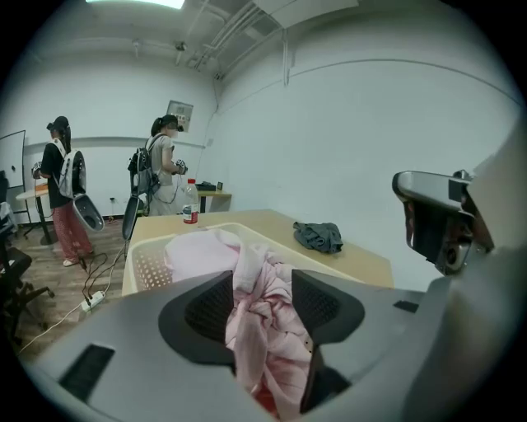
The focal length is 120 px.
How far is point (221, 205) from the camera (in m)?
2.06
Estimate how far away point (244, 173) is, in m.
1.55
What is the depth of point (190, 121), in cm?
194.2
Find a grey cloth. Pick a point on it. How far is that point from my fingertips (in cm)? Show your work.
Where the fingertips would meet: pixel (271, 266), depth ≈ 11.0 cm
Grey cloth: pixel (323, 237), depth ≈ 50.9 cm
Forward = object depth - fingertip depth = 50.9 - 11.0 = 39.9 cm
Right of the fingertips ≈ 25.7 cm
Down from the fingertips ≈ 7.1 cm
Total distance = √(forward² + right² + down²) = √(39.9² + 25.7² + 7.1²) = 48.0 cm
